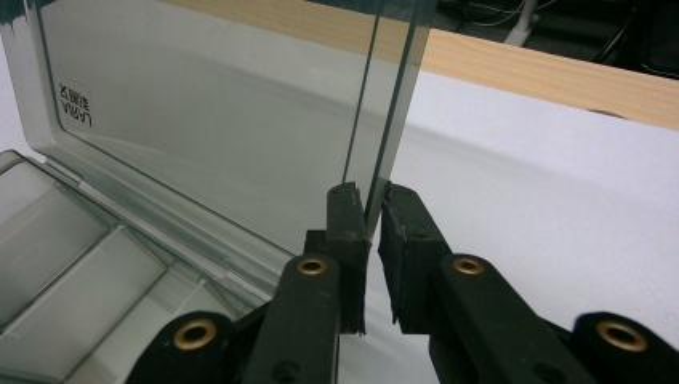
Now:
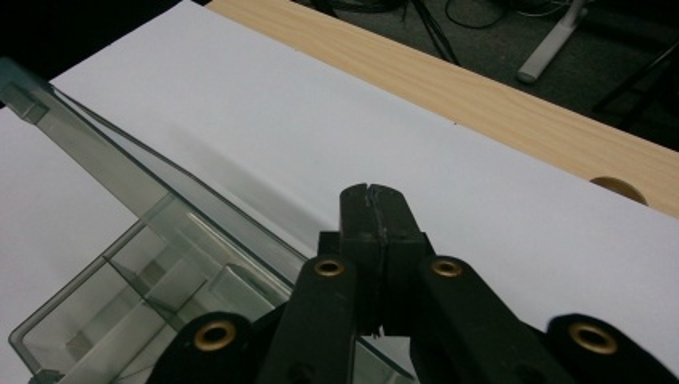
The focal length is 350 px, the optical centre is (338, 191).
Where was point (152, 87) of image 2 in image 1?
hidden
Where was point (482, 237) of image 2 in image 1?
[445, 181]
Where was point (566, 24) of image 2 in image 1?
[520, 29]
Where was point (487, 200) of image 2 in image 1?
[447, 140]
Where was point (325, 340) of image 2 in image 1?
on the gripper
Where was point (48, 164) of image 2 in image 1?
out of view
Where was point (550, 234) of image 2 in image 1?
[531, 168]
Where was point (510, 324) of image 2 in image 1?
on the gripper
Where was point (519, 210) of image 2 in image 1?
[488, 146]
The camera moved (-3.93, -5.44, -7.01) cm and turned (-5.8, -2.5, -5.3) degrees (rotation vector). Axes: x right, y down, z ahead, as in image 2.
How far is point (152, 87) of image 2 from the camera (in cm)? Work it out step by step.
In image 1: hidden, so can't triangulate
Estimated depth ≈ 37.9 cm
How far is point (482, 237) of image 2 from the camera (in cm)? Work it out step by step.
In image 1: (445, 181)
Lens distortion: small
Corrected for the turn = (445, 181) rotated by (5.8, 2.5, 5.3) degrees = (465, 156)
Parallax in y = 156 − 237 = -81 px
Pixels from centre = 156 − 191 = -35 px
Depth = (focal length × move down − pixels from centre × move ahead) / parallax = (350 × (-5.44) − (-35) × (-7.01)) / (-81) = (-1904 − 245.35) / (-81) = -2149.35 / (-81) = 26.5 cm
